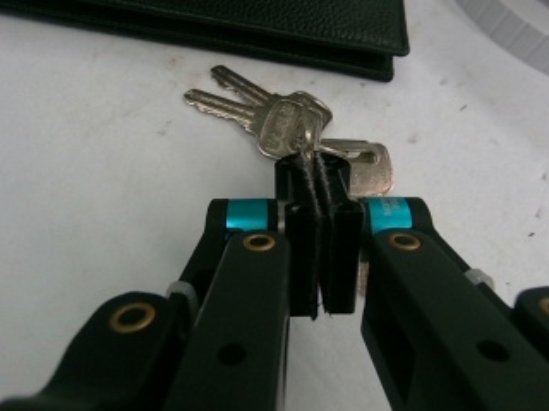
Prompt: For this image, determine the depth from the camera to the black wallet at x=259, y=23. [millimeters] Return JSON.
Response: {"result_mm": 138}

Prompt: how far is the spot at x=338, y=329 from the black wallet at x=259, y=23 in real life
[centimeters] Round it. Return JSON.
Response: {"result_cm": 11}

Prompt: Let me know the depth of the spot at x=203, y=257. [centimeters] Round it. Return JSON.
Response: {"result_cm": 8}

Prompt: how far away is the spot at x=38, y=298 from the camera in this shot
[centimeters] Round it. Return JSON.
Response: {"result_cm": 11}

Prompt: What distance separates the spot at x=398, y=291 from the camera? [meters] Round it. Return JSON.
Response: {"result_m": 0.06}

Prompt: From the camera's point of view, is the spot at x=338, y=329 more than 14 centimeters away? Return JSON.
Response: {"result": false}

